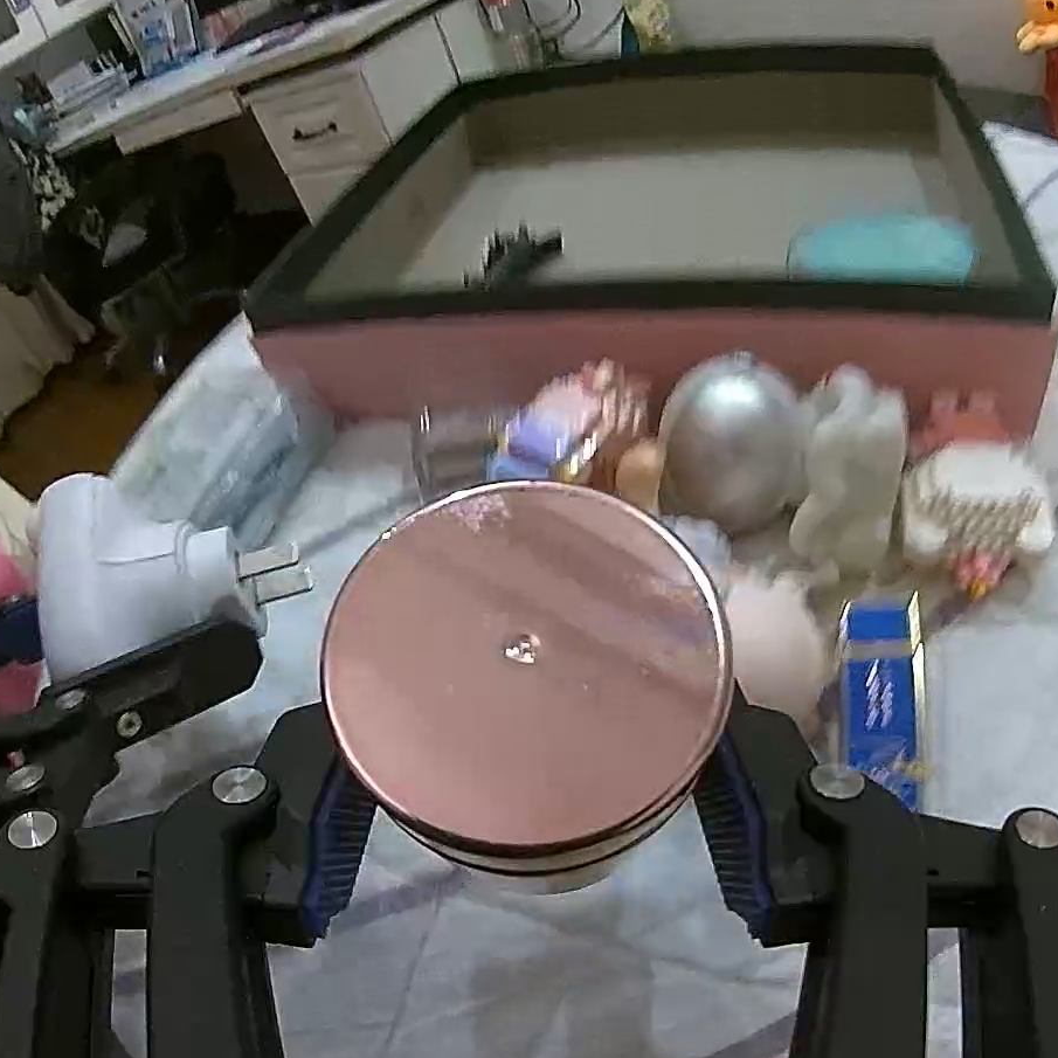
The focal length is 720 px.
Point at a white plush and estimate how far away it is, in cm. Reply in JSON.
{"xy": [851, 463], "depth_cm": 16.5}
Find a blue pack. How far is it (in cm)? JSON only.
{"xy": [880, 695], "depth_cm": 14.5}
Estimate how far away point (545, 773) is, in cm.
7.5
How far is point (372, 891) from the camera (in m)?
0.155
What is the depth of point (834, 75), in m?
0.320
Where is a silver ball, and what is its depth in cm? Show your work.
Position in the image: (734, 449)
Opposite edges: (733, 353), (733, 536)
Apparent span = 536 - 353 = 183 px
Actual span ≈ 5.0 cm
Depth = focal length * actual span / apparent span = 720 * 5.0 / 183 = 19.7 cm
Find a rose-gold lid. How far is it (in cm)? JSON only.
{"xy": [526, 662], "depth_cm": 8.4}
